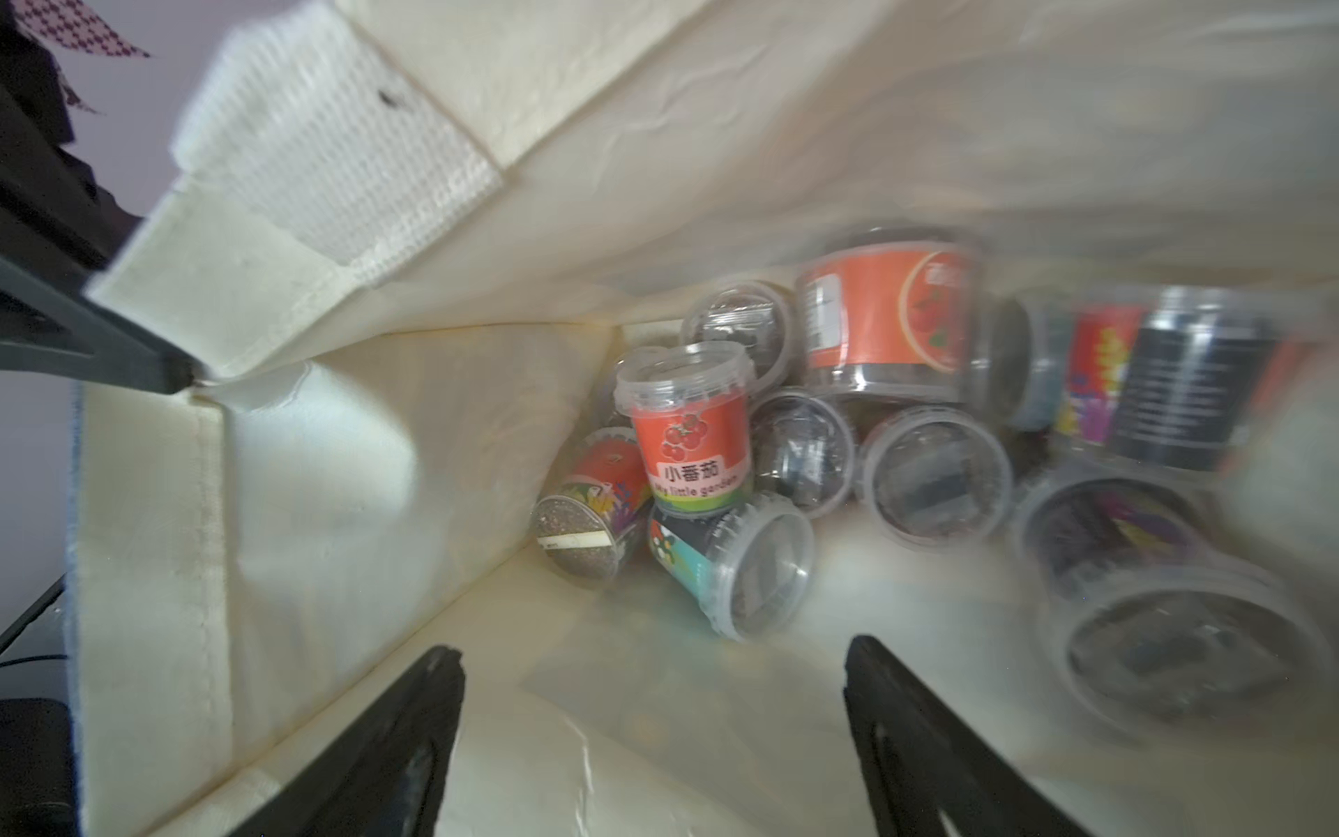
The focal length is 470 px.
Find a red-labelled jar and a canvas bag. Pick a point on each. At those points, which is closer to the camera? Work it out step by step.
Red-labelled jar: pixel (681, 393), depth ≈ 20.9 cm
Canvas bag: pixel (467, 187), depth ≈ 8.5 cm
Depths: 8.5 < 20.9
Closer to the camera: canvas bag
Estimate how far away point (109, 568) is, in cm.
12.3
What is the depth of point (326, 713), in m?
0.175
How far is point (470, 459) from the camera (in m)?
0.222
